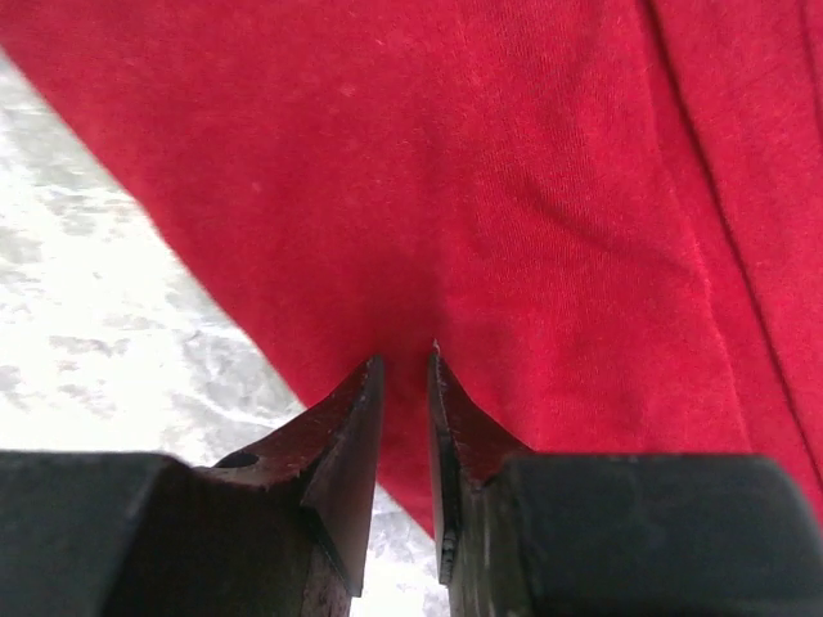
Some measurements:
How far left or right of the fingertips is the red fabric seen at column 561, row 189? 4 cm right
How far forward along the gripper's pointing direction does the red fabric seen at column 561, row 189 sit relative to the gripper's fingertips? ~3 cm
